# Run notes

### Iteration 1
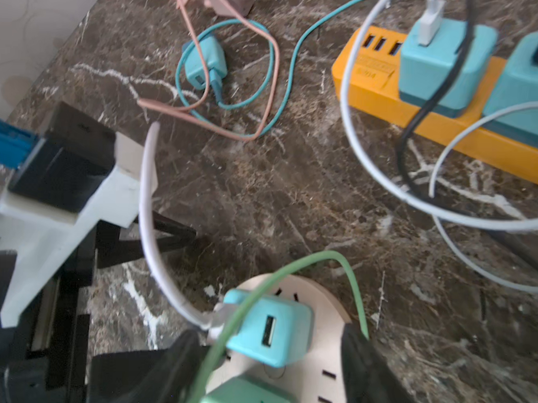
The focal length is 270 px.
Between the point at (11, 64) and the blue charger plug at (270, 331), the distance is 64.5 centimetres.
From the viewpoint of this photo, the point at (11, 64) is 47.8 centimetres away.
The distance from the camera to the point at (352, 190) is 20.9 centimetres.

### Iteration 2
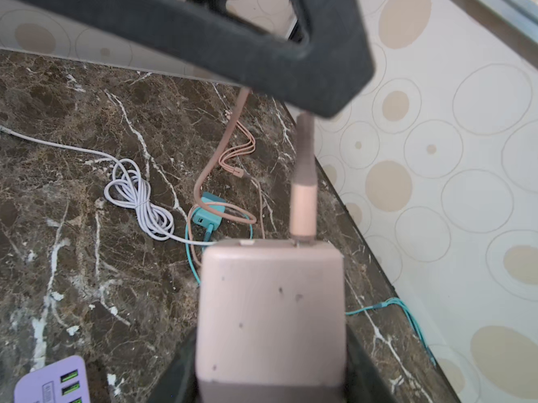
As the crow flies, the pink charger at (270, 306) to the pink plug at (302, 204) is 2.7 centimetres.
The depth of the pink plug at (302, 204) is 8.0 centimetres.

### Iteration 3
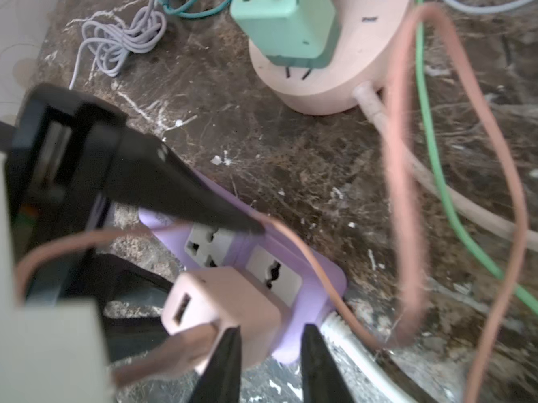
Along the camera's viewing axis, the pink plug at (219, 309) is 11.1 centimetres out.
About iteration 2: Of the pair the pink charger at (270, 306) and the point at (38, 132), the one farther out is the point at (38, 132).
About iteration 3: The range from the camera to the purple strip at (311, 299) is 13.6 centimetres.
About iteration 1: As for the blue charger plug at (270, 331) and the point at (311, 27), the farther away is the point at (311, 27).
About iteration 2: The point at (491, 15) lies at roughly 41.1 centimetres from the camera.
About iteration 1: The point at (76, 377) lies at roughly 14.8 centimetres from the camera.
